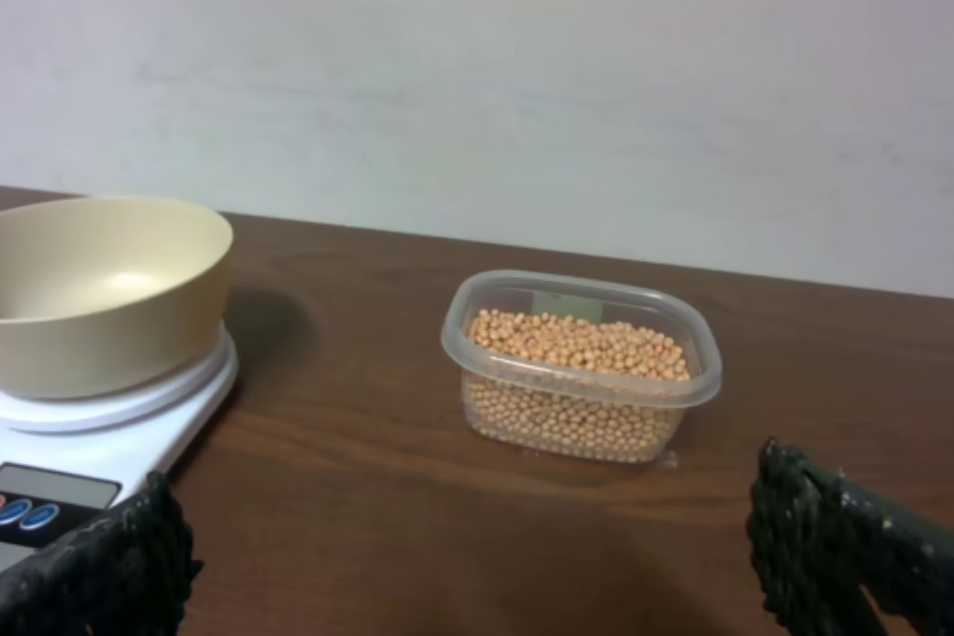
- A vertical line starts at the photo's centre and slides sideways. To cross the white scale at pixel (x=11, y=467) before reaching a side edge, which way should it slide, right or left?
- left
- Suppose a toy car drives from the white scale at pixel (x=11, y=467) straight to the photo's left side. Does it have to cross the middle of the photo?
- no
